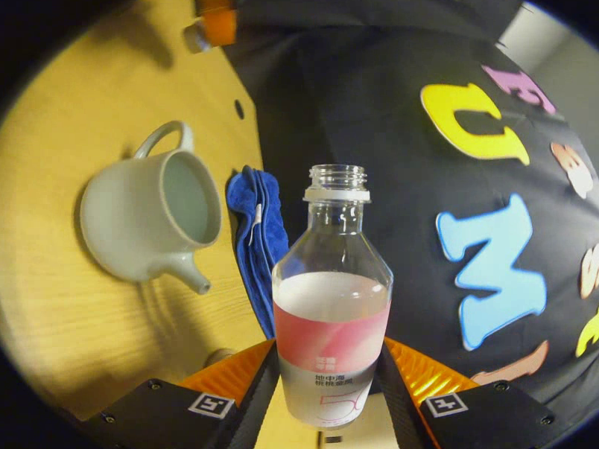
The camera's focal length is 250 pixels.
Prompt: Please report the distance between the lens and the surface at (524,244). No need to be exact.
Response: approx. 0.40 meters

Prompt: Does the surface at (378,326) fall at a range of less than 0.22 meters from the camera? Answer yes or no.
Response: yes

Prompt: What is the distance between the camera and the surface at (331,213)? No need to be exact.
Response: approx. 0.10 meters

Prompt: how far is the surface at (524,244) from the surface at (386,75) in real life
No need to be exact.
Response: approx. 0.66 meters

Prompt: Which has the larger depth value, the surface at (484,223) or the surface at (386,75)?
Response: the surface at (386,75)

